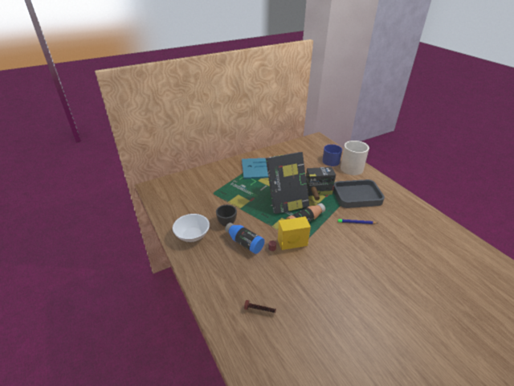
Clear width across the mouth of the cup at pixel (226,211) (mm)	57
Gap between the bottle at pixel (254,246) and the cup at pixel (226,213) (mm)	11
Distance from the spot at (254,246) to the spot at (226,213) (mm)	191
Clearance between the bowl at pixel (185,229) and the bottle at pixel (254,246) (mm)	48
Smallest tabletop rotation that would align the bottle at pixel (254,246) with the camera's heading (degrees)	51
